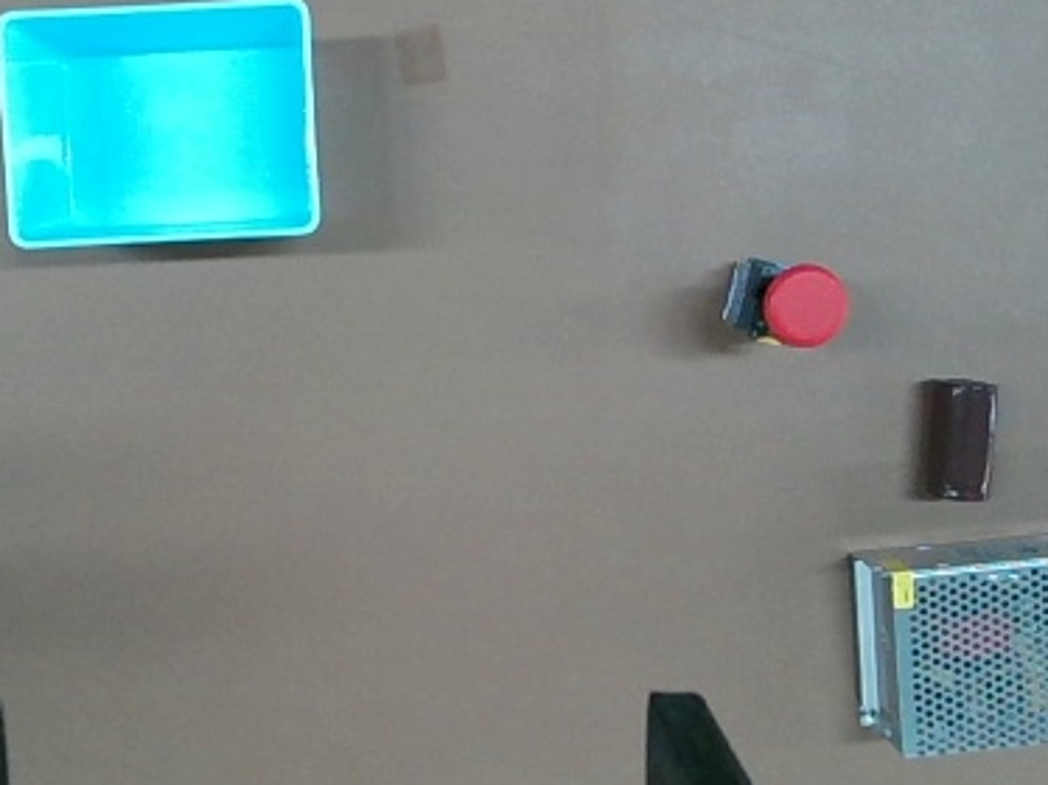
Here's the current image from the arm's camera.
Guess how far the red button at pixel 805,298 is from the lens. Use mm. 498 millimeters
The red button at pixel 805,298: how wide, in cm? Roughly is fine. 4 centimeters
